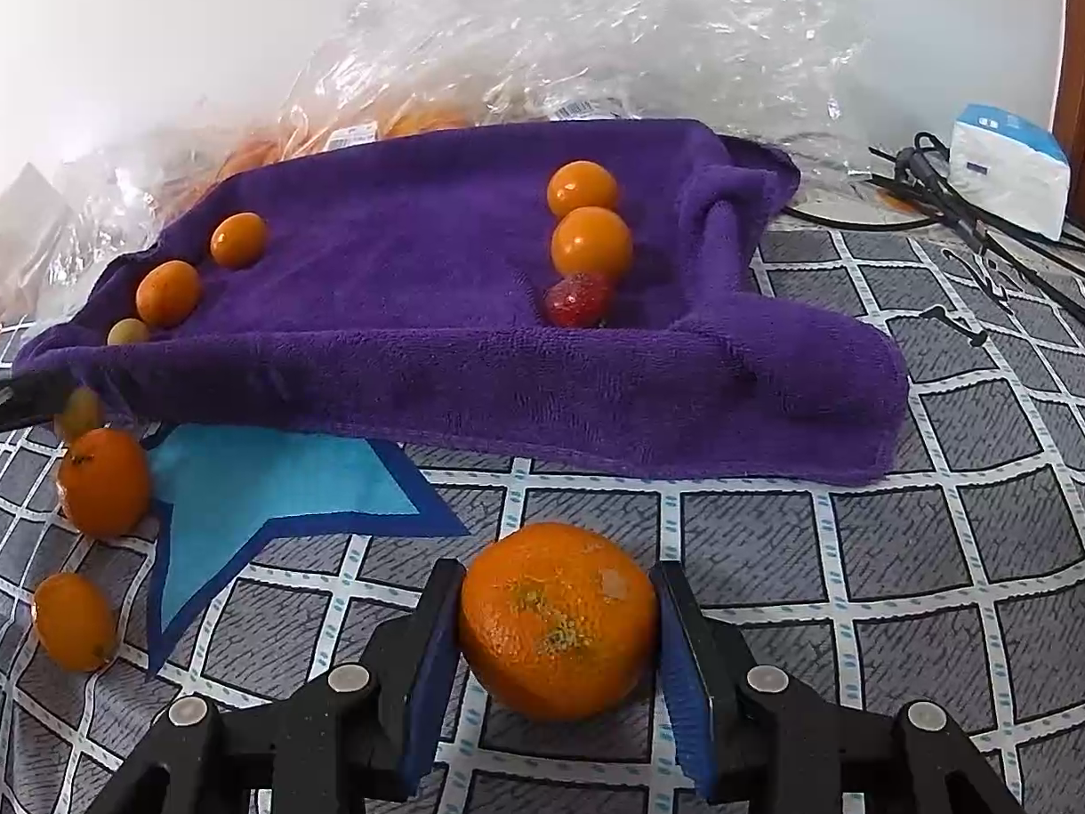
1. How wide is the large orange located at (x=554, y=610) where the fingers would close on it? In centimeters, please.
Approximately 3.8 cm.
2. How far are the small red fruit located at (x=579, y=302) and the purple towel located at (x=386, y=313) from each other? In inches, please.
Approximately 3.4 in.
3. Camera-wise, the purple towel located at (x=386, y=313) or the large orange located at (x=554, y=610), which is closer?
The large orange.
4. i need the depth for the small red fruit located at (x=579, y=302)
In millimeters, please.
Approximately 177 mm.
